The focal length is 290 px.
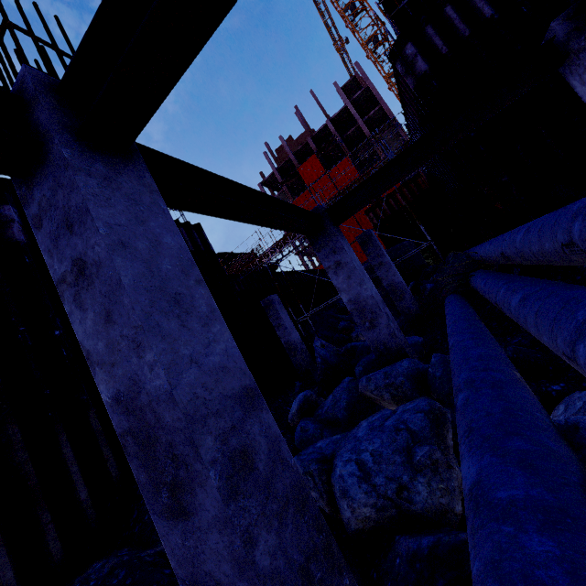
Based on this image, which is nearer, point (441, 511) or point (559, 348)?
point (559, 348)

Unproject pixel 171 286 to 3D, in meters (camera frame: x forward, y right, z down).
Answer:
(1.86, -0.77, -0.04)

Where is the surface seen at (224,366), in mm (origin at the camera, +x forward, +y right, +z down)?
(1862, -434, 468)

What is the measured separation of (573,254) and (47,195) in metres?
4.25

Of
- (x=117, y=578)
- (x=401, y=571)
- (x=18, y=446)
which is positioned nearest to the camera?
(x=401, y=571)

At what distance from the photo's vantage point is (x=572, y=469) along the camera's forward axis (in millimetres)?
1530

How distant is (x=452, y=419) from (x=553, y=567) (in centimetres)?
347

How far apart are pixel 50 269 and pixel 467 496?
2.90m

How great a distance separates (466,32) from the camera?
6.83m

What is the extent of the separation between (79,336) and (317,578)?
1.97m

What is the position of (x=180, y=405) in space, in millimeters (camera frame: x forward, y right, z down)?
(1497, -573, 573)

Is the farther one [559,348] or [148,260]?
[559,348]

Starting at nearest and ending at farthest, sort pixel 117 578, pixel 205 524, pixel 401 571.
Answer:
pixel 205 524, pixel 401 571, pixel 117 578

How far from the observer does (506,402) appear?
2213mm

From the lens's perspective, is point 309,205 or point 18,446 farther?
point 309,205

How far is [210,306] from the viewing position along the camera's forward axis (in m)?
2.04

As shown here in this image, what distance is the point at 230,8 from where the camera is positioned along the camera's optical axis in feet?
5.39

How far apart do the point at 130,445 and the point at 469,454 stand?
2.11 metres

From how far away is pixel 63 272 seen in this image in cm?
185

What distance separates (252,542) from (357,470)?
1.86 meters

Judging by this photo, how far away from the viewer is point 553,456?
1.60 m

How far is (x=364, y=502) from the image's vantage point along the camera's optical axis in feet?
9.12

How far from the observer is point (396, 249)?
16.2 m
